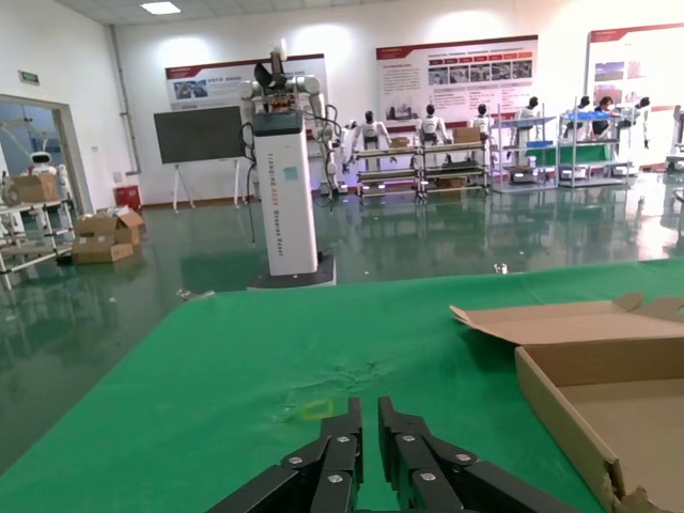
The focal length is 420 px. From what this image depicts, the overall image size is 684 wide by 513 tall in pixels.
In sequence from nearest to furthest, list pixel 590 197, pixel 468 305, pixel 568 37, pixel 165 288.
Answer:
pixel 468 305 → pixel 165 288 → pixel 590 197 → pixel 568 37

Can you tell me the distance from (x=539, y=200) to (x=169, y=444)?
17.758ft

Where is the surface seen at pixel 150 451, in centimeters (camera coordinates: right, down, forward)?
(-20.9, 21.8, 45.9)

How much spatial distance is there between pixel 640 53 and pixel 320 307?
24.742ft

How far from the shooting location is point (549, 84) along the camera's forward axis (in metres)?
6.37

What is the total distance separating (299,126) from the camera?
266.4cm

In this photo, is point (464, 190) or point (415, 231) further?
point (464, 190)

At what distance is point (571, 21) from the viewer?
6168 millimetres

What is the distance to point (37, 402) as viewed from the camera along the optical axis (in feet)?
7.05

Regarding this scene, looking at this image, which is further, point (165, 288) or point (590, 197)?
point (590, 197)

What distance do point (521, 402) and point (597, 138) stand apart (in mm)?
6580

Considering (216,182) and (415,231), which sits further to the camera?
(216,182)

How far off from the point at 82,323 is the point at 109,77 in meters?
5.10

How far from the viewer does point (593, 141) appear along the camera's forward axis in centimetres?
566.4

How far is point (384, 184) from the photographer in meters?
6.13

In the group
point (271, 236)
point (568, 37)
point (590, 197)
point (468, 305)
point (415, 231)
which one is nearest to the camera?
point (468, 305)

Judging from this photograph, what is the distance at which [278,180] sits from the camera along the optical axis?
106.79 inches

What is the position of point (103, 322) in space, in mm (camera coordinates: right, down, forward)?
(-1708, 491, 3014)

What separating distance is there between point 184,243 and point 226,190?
7.393 ft

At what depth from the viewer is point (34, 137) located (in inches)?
218.08

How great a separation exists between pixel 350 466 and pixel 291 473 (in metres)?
0.02

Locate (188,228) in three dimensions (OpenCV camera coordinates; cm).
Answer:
(-195.5, -34.1, 544.1)

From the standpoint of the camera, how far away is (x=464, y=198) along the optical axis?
5.51 meters
